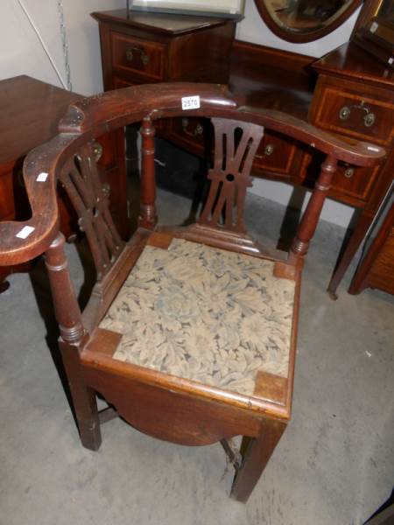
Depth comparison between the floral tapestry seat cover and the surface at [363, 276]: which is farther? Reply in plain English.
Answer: The surface at [363, 276] is farther.
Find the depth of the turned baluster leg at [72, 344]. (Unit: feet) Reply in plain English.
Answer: Estimated at 4.4 ft.
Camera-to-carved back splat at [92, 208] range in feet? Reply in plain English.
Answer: Maybe 4.6 ft.
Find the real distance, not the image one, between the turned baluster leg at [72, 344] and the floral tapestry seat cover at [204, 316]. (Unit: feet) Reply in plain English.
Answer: Approximately 1.1 ft.
